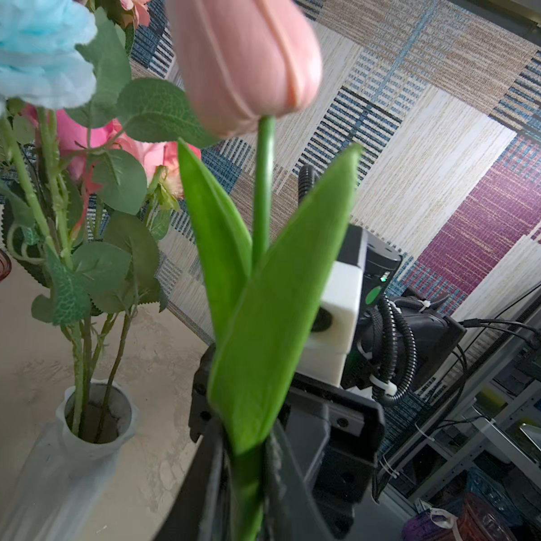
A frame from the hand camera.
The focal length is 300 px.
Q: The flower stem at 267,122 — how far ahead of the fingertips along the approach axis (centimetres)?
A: 2
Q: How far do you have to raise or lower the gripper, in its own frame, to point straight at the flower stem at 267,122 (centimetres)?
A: 8 up
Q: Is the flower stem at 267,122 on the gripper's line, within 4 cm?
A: No
